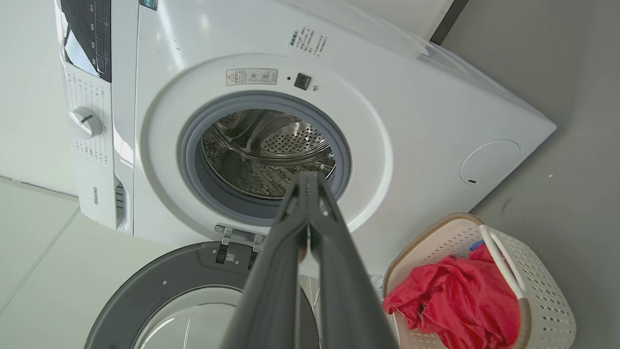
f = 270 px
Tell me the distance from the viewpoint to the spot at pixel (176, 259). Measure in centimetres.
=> 58.4 centimeters
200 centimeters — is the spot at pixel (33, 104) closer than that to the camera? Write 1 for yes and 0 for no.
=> 1
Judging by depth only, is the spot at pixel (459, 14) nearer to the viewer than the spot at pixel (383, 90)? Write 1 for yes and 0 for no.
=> 0
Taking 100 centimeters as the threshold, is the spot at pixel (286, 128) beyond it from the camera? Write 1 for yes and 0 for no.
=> 0
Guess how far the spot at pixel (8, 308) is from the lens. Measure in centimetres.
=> 92.3 centimeters
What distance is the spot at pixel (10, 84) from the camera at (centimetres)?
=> 95.6 centimeters
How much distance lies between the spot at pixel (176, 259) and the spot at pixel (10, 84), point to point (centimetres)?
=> 106.6 centimeters
